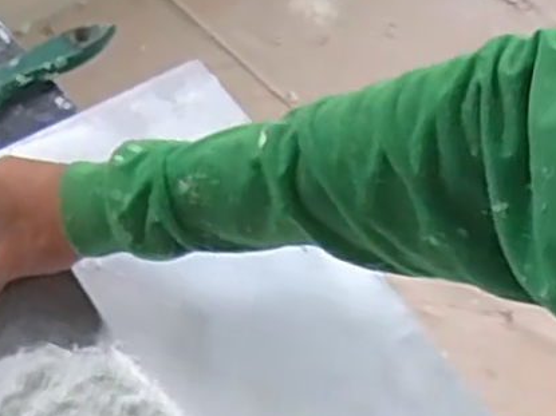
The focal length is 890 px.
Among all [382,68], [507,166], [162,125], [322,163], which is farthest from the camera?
[382,68]

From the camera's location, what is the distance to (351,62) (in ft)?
5.775

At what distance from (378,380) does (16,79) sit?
0.344m

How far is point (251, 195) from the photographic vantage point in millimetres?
463

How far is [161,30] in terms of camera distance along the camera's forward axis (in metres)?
1.768

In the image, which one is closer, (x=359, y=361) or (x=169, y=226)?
(x=169, y=226)

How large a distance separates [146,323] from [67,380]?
0.068 meters

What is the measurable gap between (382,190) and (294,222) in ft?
0.172

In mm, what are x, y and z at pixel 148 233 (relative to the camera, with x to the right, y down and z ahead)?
(-70, 14, 477)

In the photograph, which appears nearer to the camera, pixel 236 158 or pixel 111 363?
pixel 236 158

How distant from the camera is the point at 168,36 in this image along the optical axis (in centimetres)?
176.2

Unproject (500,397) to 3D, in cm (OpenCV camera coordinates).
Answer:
(33.4, 28.5, 136.1)

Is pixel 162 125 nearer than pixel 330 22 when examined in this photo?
Yes

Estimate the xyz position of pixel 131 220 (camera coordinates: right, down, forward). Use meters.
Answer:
(-0.078, 0.006, 0.474)

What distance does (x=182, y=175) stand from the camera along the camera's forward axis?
0.466 m

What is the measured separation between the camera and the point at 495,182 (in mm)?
398

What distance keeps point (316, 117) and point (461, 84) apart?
7.7 centimetres

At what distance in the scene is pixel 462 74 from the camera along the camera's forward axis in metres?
0.407

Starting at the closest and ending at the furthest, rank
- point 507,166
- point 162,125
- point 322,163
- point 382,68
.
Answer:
point 507,166 < point 322,163 < point 162,125 < point 382,68

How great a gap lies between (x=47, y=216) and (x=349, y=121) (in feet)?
0.604

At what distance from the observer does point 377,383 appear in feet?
1.871

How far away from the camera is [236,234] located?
0.481 metres

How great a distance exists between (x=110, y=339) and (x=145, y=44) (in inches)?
49.32
